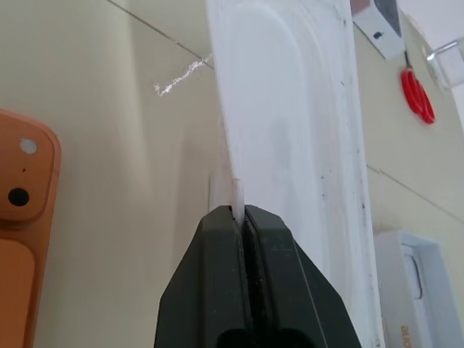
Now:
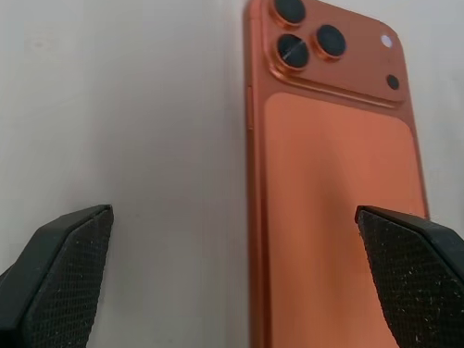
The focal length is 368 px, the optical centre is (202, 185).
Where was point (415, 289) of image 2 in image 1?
on the gripper
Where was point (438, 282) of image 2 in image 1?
on the gripper
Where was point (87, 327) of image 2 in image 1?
on the gripper
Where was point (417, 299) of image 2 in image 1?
on the gripper
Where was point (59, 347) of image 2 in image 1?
on the gripper
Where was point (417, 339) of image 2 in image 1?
on the gripper
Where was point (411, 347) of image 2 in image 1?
on the gripper
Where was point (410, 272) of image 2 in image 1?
on the gripper
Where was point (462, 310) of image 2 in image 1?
on the gripper
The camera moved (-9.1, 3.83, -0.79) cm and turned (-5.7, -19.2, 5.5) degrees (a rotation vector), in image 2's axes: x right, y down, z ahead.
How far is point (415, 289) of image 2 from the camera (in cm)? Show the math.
Same point in image 1: it moves with the camera, so can't triangulate
Estimated depth ≈ 7.4 cm
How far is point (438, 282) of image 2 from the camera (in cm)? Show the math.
Same point in image 1: it moves with the camera, so can't triangulate
Estimated depth ≈ 6.6 cm
